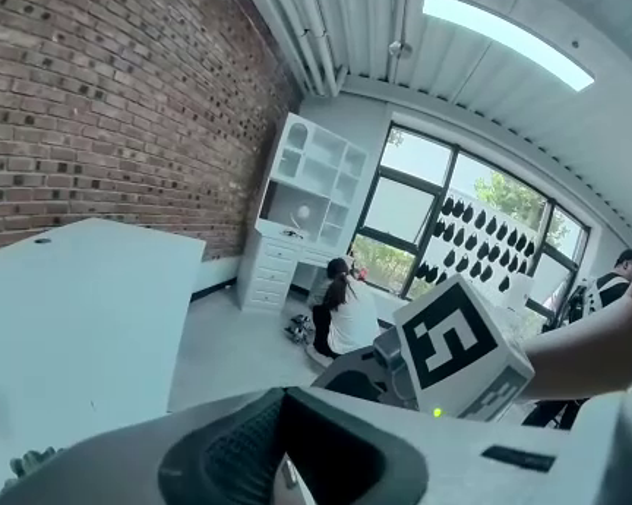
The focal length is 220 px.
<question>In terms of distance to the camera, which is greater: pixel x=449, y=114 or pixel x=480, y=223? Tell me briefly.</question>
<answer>Pixel x=480, y=223.</answer>
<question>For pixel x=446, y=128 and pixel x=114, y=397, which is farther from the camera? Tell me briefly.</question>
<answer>Pixel x=446, y=128.</answer>
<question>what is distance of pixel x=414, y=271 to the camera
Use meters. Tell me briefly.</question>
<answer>Roughly 2.94 meters.</answer>
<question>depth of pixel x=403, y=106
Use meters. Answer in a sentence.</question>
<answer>It's about 2.58 meters away.</answer>
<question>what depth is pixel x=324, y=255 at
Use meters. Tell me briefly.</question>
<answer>2.17 meters or so.</answer>
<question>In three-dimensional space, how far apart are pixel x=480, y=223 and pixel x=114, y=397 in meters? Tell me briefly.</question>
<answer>Close to 3.69 meters.</answer>
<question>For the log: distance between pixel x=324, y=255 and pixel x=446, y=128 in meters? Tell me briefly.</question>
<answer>About 2.29 meters apart.</answer>
